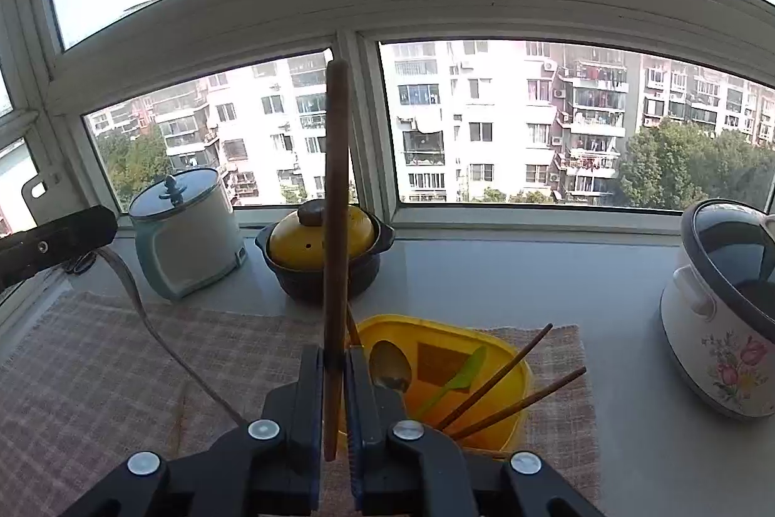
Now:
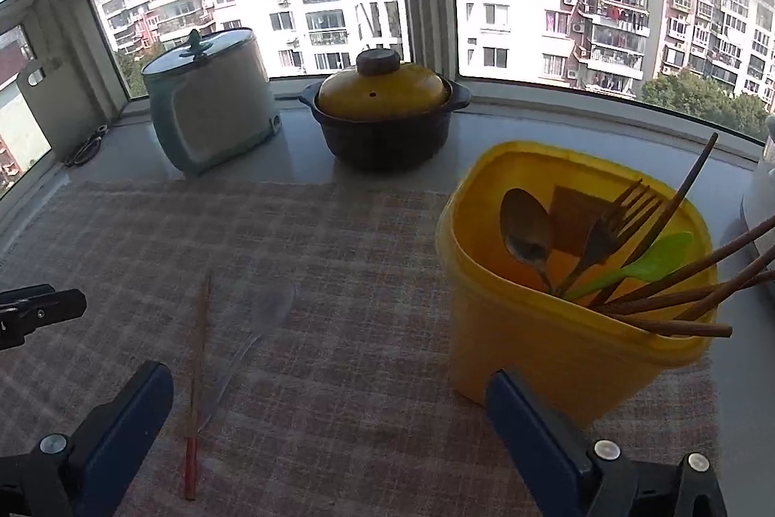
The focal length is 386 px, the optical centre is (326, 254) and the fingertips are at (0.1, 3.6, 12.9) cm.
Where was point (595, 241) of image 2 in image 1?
[449, 380]
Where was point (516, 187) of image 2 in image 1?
[386, 342]
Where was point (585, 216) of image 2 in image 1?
[446, 361]
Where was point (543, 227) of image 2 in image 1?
[404, 369]
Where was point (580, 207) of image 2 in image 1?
[441, 356]
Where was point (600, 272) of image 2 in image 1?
[455, 397]
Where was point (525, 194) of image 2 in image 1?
[392, 346]
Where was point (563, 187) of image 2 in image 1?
[423, 343]
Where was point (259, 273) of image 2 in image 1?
[221, 391]
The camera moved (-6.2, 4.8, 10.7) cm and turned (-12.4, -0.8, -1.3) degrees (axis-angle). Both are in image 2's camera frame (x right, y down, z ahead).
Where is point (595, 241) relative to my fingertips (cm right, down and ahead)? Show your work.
Match in image 1: (449, 380)
Lens distortion: too large to triangulate
Depth by eye ≈ 19.2 cm
Right of the camera ≈ 16.2 cm
Down from the camera ≈ -0.8 cm
Offset = (right, down, depth) - fingertips = (16.2, -0.8, 19.2) - (0.1, 3.6, 12.9) = (16.1, -4.4, 6.3) cm
Between the fingers? no
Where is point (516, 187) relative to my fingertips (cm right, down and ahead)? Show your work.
Match in image 1: (386, 342)
Lens distortion: too large to triangulate
Depth by eye ≈ 21.0 cm
Right of the camera ≈ 11.4 cm
Down from the camera ≈ -4.0 cm
Offset = (right, down, depth) - fingertips = (11.4, -4.0, 21.0) - (0.1, 3.6, 12.9) = (11.3, -7.6, 8.1) cm
Between the fingers? no
